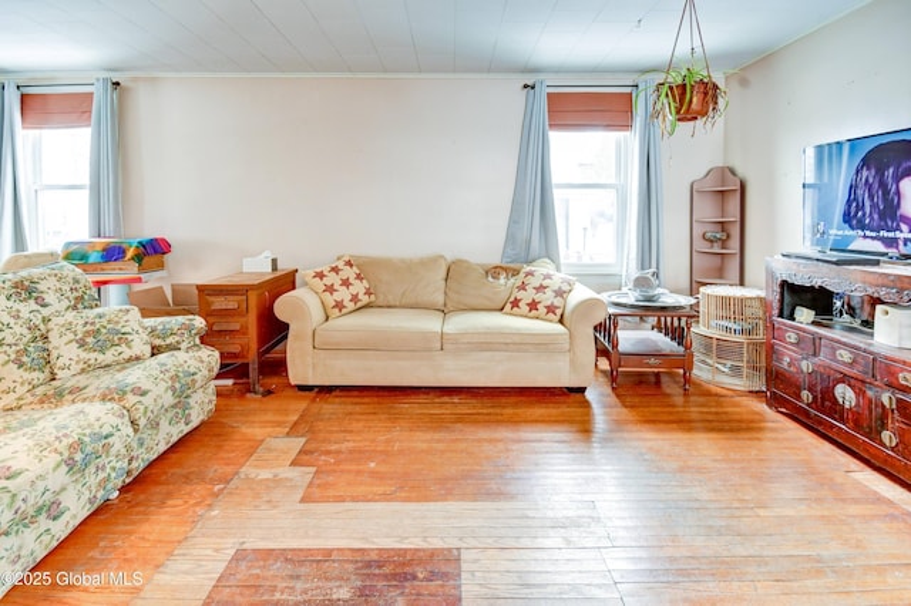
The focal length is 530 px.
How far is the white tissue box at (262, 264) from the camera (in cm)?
416.0
